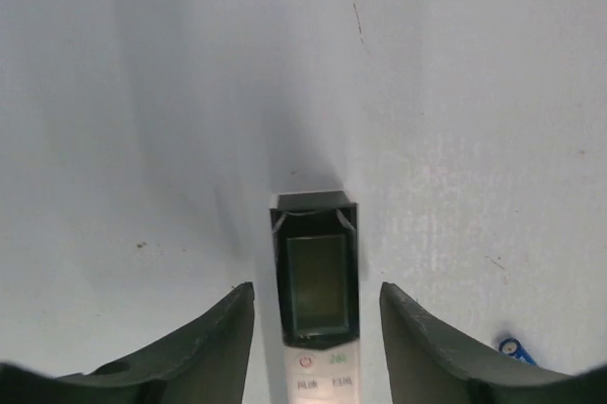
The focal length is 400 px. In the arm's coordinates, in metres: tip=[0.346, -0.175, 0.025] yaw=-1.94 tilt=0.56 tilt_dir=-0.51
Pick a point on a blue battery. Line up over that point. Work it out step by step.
Blue battery: pixel (511, 344)
Going straight down, the gripper lands at: (316, 282)
Offset right in the picture ≈ 0.093 m
Offset up in the picture ≈ -0.046 m
Picture right, in the arm's axes = (cos(yaw), sin(yaw)) = (cos(-1.94), sin(-1.94)) = (-0.361, -0.933)
Picture up, in the arm's axes = (-sin(yaw), cos(yaw)) = (0.933, -0.361)
Move = offset right × picture right + offset up × picture up = 0.093 × (-0.361, -0.933) + (-0.046) × (0.933, -0.361) = (-0.076, -0.070) m
Target = tip + move = (0.346, -0.175) + (-0.076, -0.070) = (0.270, -0.245) m
Distance to move = √((-0.076)² + (-0.070)²) = 0.103 m
Lined up before the move (within 0.02 m)? 0.103 ≥ 0.02, so no
